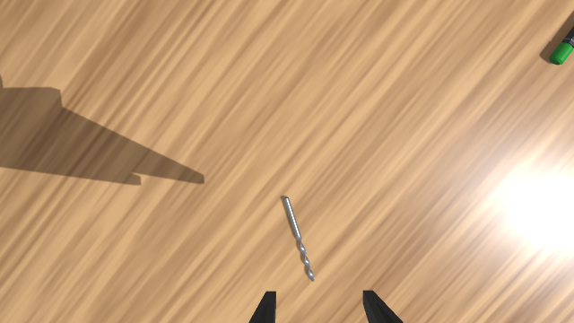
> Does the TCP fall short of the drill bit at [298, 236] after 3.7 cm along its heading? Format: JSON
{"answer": true}
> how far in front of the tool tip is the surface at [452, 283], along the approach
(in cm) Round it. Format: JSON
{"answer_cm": 9}
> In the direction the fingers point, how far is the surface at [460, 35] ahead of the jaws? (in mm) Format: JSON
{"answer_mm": 94}
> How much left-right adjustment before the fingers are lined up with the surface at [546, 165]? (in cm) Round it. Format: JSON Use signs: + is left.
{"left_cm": -13}
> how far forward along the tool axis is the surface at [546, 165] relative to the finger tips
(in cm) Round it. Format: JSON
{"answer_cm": 9}
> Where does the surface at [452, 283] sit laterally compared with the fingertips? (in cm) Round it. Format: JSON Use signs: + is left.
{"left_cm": -8}
